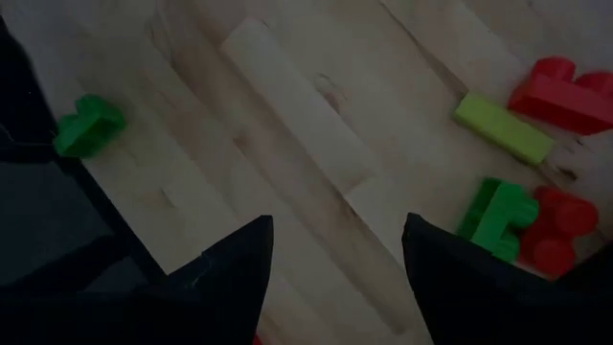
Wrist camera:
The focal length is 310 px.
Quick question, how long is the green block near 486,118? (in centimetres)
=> Around 7.5 cm
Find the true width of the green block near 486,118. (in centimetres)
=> Around 2.4 cm
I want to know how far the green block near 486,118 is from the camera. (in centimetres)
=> Around 24.3 cm
